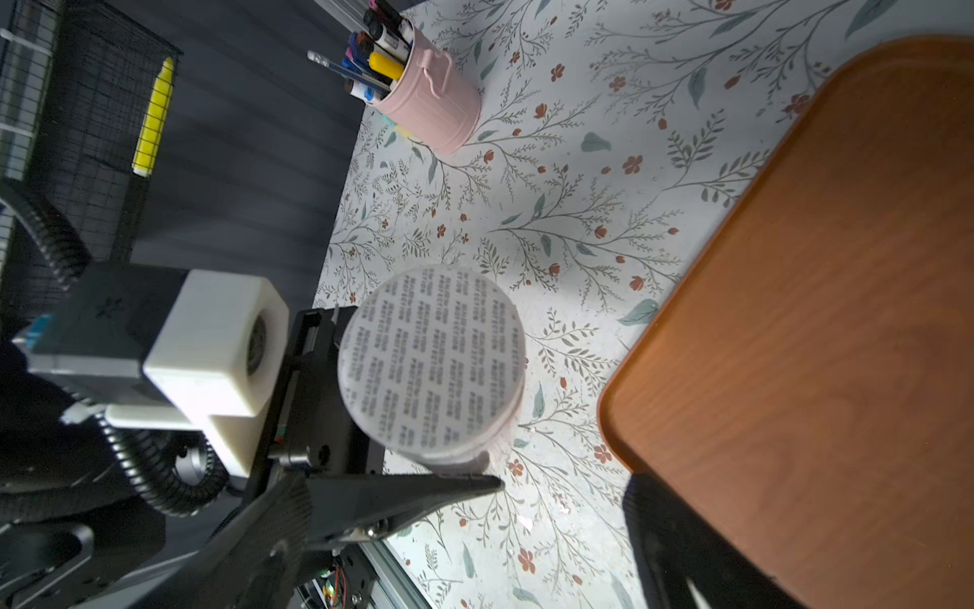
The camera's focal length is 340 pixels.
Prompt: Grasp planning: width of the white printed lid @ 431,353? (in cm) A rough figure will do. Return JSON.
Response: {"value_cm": 5}

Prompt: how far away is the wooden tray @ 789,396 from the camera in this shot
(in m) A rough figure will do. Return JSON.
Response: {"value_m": 0.22}

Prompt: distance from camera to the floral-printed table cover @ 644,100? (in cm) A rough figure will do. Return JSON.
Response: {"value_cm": 31}

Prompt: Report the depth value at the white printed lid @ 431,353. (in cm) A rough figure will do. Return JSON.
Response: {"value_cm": 10}

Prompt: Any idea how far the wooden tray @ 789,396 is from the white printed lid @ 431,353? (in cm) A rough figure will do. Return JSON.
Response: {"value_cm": 25}

